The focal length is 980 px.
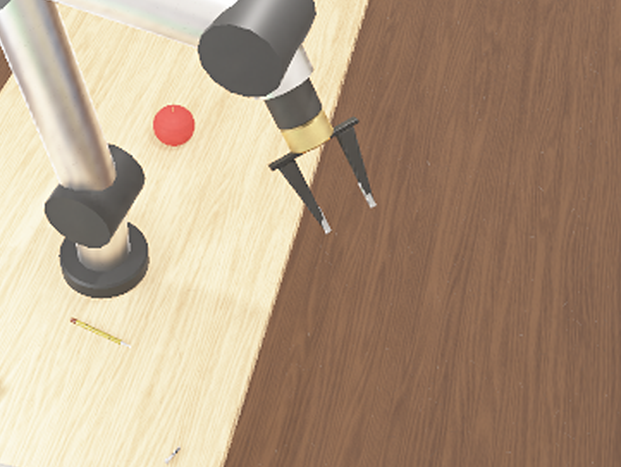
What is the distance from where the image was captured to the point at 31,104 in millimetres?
1253

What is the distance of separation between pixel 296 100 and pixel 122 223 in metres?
0.421

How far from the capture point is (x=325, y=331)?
2581 millimetres

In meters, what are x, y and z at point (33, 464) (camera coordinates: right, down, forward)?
(-0.382, 0.318, 1.350)

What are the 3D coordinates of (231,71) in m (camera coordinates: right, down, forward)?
(-0.092, -0.189, 1.136)

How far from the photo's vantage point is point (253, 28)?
1.080m

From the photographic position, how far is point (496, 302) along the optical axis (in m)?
2.681

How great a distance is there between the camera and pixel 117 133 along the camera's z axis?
5.702ft

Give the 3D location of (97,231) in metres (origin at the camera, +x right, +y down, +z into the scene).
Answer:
(-0.305, -0.002, 1.392)

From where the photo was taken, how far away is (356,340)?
2.573 metres

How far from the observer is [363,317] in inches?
103.02

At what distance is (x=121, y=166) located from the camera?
1.408 meters

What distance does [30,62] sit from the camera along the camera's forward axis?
1194mm
